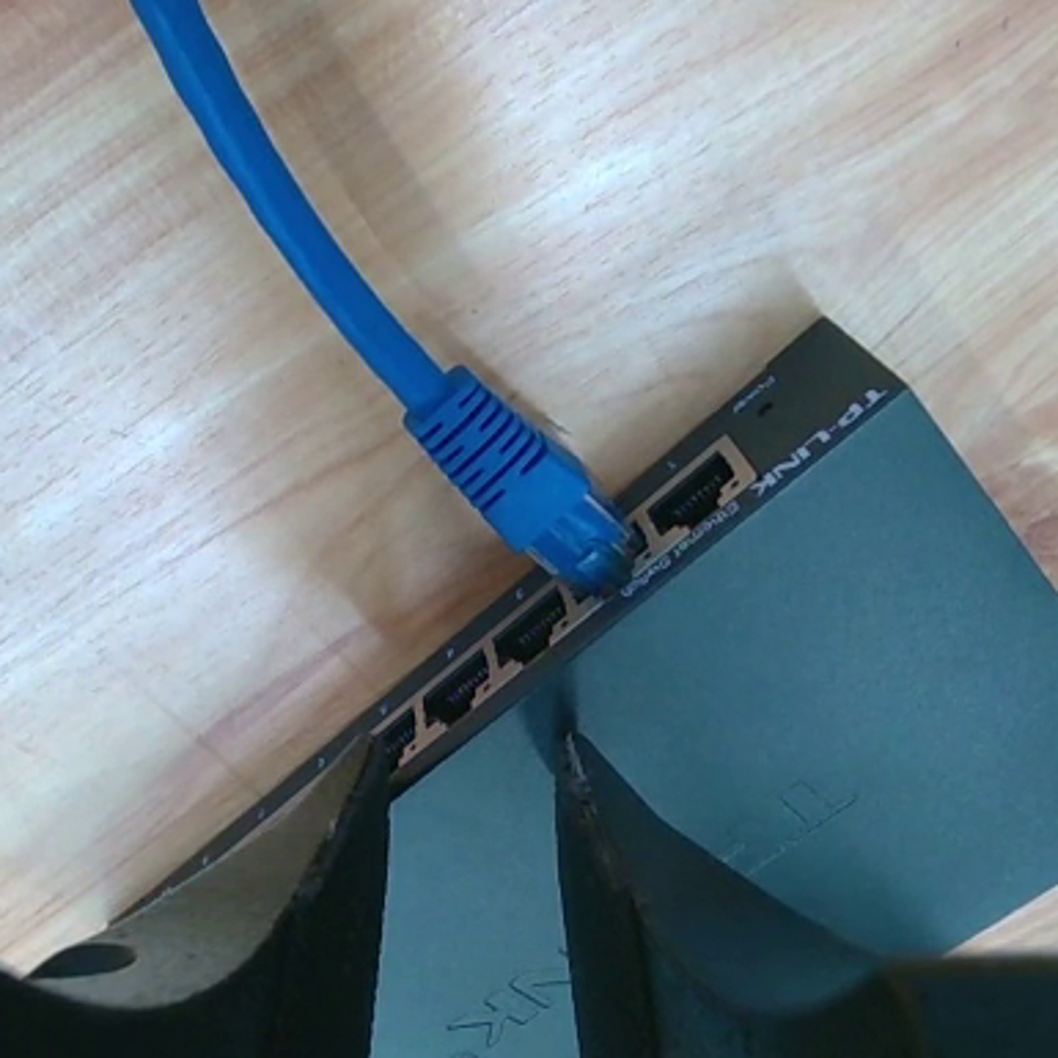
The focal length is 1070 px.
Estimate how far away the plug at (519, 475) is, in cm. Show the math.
Actual span ≈ 3.4 cm
Edge pixels: (443, 395), (620, 583)
Apparent span = sqrt((620 - 443)^2 + (583 - 395)^2) = 258 px
Depth = focal length * actual span / apparent span = 1070 * 3.4 / 258 = 14.1 cm
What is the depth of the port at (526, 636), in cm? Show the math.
Actual span ≈ 1.3 cm
Edge pixels: (499, 661), (565, 603)
Apparent span = sqrt((565 - 499)^2 + (661 - 603)^2) = 88 px
Depth = focal length * actual span / apparent span = 1070 * 1.3 / 88 = 15.8 cm
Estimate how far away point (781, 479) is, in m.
0.13
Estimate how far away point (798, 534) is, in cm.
13.2
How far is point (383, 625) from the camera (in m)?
0.16
